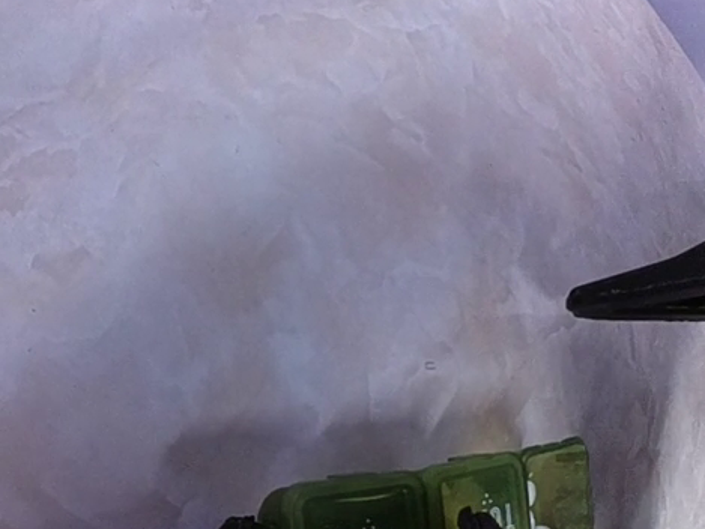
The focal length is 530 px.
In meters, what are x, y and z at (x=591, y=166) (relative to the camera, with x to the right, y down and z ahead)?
(0.104, -0.043, 0.213)

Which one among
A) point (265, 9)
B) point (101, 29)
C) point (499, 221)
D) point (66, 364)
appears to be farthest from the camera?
point (499, 221)

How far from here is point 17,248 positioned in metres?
0.092

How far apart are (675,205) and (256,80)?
23.7 centimetres

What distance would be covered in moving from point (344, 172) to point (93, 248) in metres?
0.068

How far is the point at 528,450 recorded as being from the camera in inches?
4.60

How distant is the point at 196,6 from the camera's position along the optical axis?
133 mm

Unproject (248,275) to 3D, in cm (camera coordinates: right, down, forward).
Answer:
(-2.3, 0.2, 11.7)

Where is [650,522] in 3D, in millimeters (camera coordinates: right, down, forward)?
(115, 99, 166)

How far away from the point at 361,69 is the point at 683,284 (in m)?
0.115

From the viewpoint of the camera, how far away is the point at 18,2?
10.5 cm

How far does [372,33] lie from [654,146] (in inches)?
7.55

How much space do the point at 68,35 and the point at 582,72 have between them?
0.762ft

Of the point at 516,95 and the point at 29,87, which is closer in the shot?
the point at 29,87

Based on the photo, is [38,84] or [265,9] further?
[265,9]

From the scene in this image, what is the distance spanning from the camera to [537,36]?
22.8 centimetres

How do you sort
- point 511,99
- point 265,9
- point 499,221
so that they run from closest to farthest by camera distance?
point 265,9 < point 499,221 < point 511,99

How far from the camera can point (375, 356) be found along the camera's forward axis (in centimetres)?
12.7

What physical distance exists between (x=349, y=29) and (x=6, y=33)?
10.4 cm

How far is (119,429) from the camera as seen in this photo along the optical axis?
0.092 meters

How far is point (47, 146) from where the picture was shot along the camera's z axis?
10.1cm

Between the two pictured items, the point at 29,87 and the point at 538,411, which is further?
the point at 538,411

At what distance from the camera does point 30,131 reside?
100 millimetres
